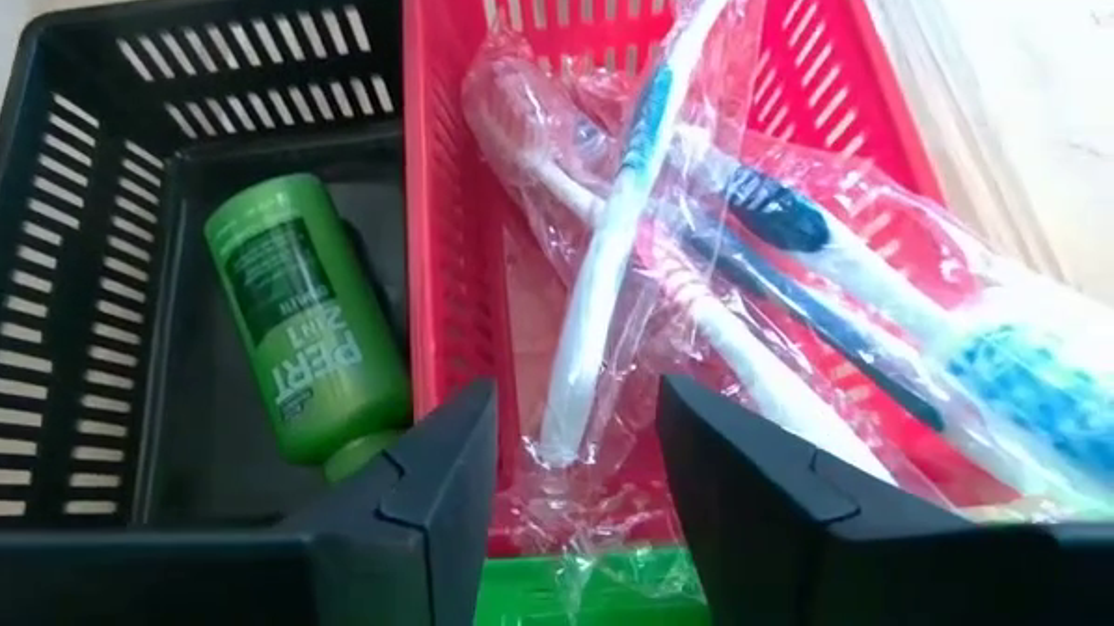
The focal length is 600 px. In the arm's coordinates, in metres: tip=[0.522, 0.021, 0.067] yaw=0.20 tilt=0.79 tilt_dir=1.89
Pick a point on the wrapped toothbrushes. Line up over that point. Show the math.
Wrapped toothbrushes: at (705, 237)
Where the gripper would land: (595, 454)
Error right in the picture ≈ 0.026 m
Error up in the picture ≈ 0.038 m
Picture right, in the arm's axes = (cos(yaw), sin(yaw)) = (cos(0.20), sin(0.20)) = (0.980, 0.199)
Picture up, in the arm's axes = (-sin(yaw), cos(yaw)) = (-0.199, 0.980)
Move = error right × picture right + error up × picture up = 0.026 × (0.980, 0.199) + 0.038 × (-0.199, 0.980) = (0.018, 0.042) m
Target = tip + move = (0.522, 0.021) + (0.018, 0.042) = (0.540, 0.063) m
Length of the move = √(0.018² + 0.042²) = 0.046 m
Lined up before the move (within 0.02 m)? 0.046 ≥ 0.02, so no
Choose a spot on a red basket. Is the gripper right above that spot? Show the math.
Red basket: at (462, 237)
Where the gripper would land: (595, 454)
Error right in the picture ≈ -0.032 m
Error up in the picture ≈ 0.050 m
Picture right, in the arm's axes = (cos(yaw), sin(yaw)) = (cos(0.20), sin(0.20)) = (0.980, 0.199)
Picture up, in the arm's axes = (-sin(yaw), cos(yaw)) = (-0.199, 0.980)
Move = error right × picture right + error up × picture up = -0.032 × (0.980, 0.199) + 0.050 × (-0.199, 0.980) = (-0.041, 0.043) m
Target = tip + move = (0.522, 0.021) + (-0.041, 0.043) = (0.481, 0.064) m
Length of the move = √((-0.041)² + 0.043²) = 0.059 m
Lined up (within 0.02 m)? 0.059 ≥ 0.02, so no
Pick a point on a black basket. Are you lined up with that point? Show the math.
Black basket: at (51, 330)
Where the gripper would land: (595, 454)
Error right in the picture ≈ -0.138 m
Error up in the picture ≈ 0.027 m
Picture right, in the arm's axes = (cos(yaw), sin(yaw)) = (cos(0.20), sin(0.20)) = (0.980, 0.199)
Picture up, in the arm's axes = (-sin(yaw), cos(yaw)) = (-0.199, 0.980)
Move = error right × picture right + error up × picture up = -0.138 × (0.980, 0.199) + 0.027 × (-0.199, 0.980) = (-0.141, -0.001) m
Target = tip + move = (0.522, 0.021) + (-0.141, -0.001) = (0.381, 0.020) m
Length of the move = √((-0.141)² + (-0.001)²) = 0.141 m
Lined up (within 0.02 m)? 0.141 ≥ 0.02, so no
